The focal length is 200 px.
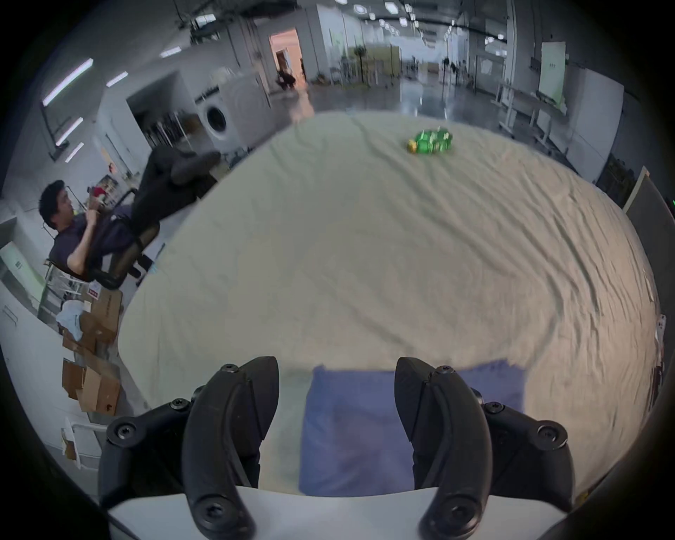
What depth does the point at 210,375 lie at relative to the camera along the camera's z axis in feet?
0.694

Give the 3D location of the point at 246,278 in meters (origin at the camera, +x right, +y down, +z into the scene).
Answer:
(-0.141, 0.011, 0.290)

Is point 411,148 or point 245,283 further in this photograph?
point 411,148

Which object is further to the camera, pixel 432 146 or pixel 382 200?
pixel 432 146

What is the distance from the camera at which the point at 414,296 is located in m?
0.240

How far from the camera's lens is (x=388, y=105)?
236.1 centimetres

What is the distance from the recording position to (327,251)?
295mm

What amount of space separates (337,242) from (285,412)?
24.1cm

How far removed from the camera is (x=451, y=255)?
0.861ft

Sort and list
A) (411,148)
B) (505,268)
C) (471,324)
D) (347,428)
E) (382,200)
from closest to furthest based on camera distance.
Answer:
(347,428), (471,324), (505,268), (382,200), (411,148)

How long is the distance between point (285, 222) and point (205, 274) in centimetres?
17.3

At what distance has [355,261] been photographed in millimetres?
279

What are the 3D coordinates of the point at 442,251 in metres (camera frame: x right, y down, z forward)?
(0.155, -0.029, 0.269)

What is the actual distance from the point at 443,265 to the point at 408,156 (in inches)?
12.62

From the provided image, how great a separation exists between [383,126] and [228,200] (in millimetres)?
558

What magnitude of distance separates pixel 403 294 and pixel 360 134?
21.28 inches

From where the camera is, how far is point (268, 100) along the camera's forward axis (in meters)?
1.637

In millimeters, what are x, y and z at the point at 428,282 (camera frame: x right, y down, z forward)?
(120, 15, 247)

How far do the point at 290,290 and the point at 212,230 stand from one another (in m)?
0.255

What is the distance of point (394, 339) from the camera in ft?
0.707

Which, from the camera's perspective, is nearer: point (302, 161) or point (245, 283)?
point (245, 283)

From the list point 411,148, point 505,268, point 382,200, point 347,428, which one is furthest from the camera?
point 411,148

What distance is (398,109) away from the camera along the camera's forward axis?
223.4 cm
